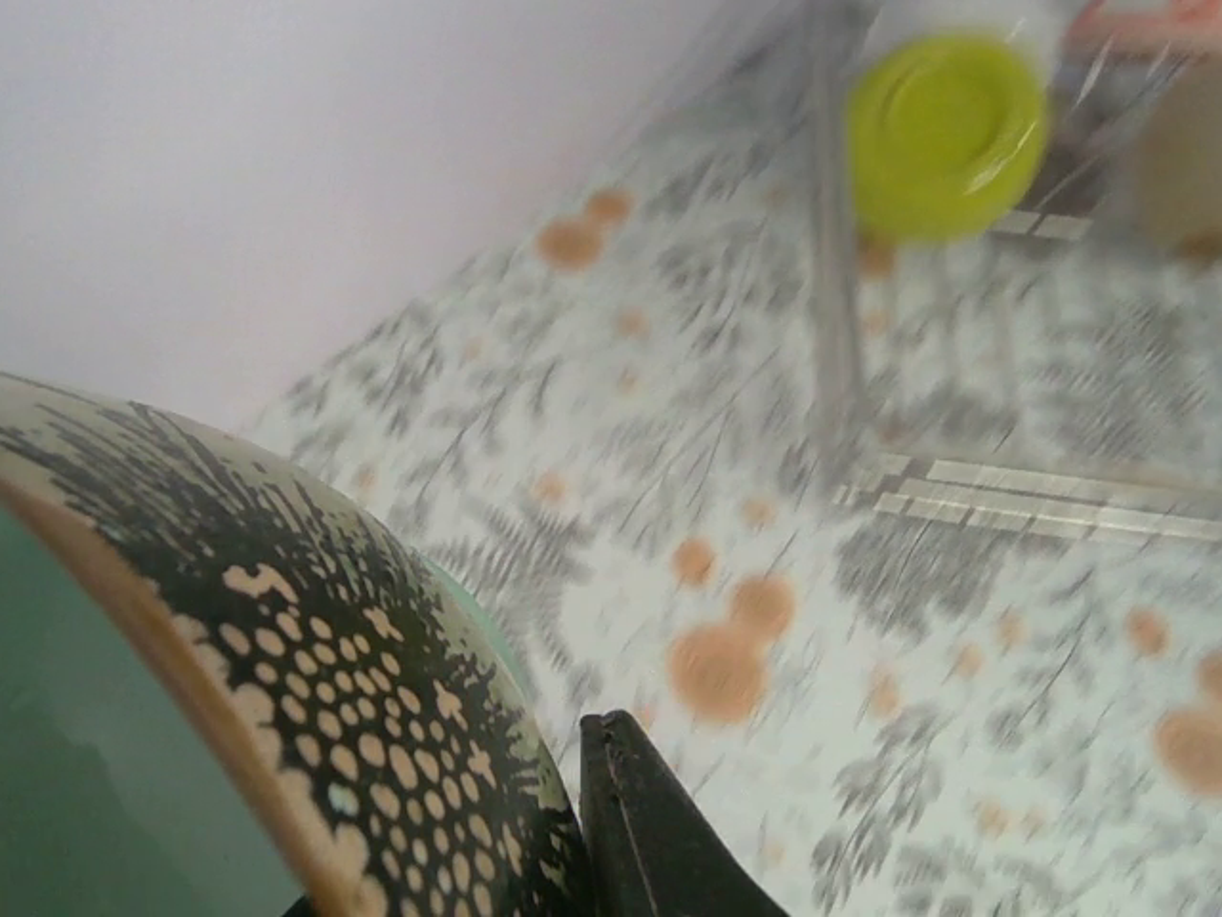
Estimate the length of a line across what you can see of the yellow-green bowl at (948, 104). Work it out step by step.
Real size ≈ 9.6 cm
Opposite edges: (848, 136), (1047, 136)
Size in pixels = 1047 - 848 = 199 px
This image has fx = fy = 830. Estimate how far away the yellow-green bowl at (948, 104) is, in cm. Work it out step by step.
Depth = focal length * real size / size in pixels = 830 * 9.6 / 199 = 40.0 cm
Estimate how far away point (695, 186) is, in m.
0.527
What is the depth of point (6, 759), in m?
0.112
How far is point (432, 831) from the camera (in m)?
0.064
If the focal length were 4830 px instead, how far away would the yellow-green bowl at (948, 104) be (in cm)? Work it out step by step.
Depth = focal length * real size / size in pixels = 4830 * 9.6 / 199 = 233.0 cm
